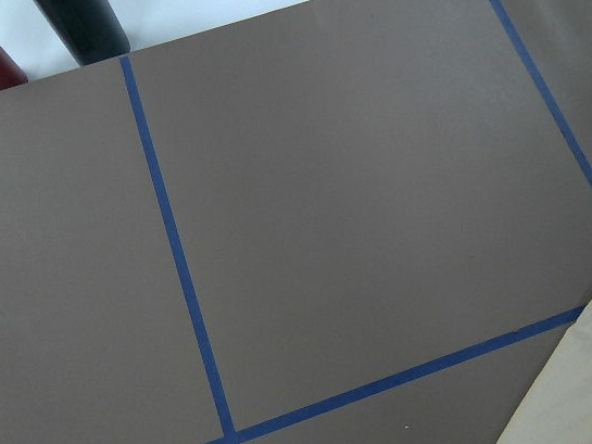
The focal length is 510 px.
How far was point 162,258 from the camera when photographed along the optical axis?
0.474m

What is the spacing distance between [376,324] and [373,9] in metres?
0.340

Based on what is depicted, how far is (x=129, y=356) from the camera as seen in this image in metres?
0.447

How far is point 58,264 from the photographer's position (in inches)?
18.66

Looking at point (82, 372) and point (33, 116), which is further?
point (33, 116)

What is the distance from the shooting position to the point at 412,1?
557 mm

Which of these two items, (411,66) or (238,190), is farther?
(411,66)

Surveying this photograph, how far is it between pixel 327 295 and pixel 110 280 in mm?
201

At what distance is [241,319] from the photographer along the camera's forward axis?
456 mm

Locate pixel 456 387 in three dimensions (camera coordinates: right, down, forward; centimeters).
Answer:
(14.0, 14.4, 43.5)

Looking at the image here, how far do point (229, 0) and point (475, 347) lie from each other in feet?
1.649

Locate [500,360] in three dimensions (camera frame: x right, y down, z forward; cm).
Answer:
(18.0, 12.3, 44.1)

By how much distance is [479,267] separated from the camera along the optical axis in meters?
0.466

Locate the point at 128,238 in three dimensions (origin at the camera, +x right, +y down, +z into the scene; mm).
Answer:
(-159, 16, 481)

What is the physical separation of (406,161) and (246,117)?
0.550 feet

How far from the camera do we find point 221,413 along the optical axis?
432 millimetres

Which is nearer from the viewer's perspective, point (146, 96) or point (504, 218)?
point (504, 218)

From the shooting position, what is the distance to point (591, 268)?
46.4 cm

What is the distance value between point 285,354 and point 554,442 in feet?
0.783

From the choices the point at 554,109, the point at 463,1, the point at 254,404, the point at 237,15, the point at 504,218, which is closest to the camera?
the point at 254,404

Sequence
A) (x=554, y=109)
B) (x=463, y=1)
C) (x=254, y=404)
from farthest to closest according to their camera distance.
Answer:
(x=463, y=1) → (x=554, y=109) → (x=254, y=404)

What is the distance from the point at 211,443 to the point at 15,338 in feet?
0.658

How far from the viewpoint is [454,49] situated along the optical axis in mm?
538
